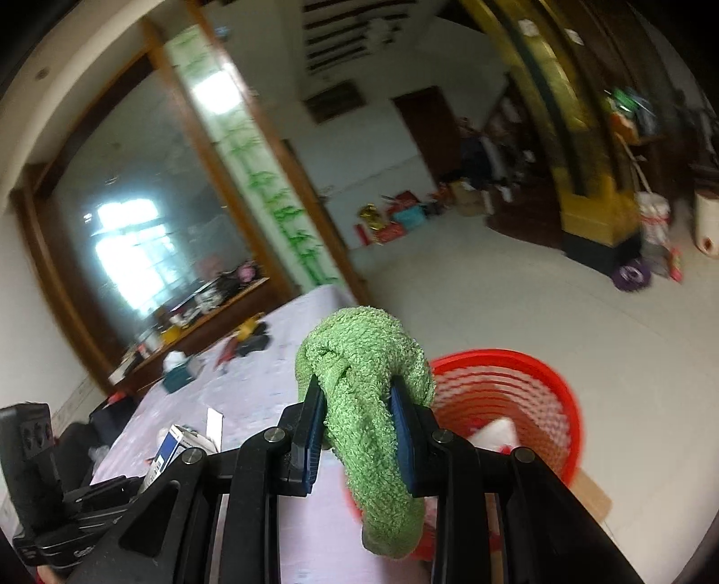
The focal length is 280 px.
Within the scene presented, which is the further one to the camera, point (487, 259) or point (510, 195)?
point (510, 195)

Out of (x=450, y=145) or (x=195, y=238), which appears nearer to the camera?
(x=195, y=238)

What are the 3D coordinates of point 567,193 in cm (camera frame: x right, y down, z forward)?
(133.9, -73.8, 123.1)

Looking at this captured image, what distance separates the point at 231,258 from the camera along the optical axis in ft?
3.76

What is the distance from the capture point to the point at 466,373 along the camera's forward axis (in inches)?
10.95

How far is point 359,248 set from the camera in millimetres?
4446

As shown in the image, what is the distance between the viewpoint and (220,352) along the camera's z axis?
79.6cm

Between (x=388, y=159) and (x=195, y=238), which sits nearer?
(x=195, y=238)

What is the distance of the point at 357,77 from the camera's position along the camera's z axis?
3323mm

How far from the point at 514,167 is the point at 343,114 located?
276.1 cm

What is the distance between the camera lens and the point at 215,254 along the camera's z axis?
1.14m

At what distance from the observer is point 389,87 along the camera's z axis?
11.335 feet

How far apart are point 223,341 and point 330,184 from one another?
12.555 feet

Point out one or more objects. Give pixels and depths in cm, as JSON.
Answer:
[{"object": "green cloth", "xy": [369, 404], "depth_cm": 10.9}, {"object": "red basket", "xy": [534, 395], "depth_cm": 21.5}]

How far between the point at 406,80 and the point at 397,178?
6.226 feet

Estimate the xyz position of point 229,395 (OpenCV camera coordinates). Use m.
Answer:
(-0.268, 0.181, 0.532)

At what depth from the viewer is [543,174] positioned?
2.05 metres

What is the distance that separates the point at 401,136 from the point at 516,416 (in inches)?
185.59
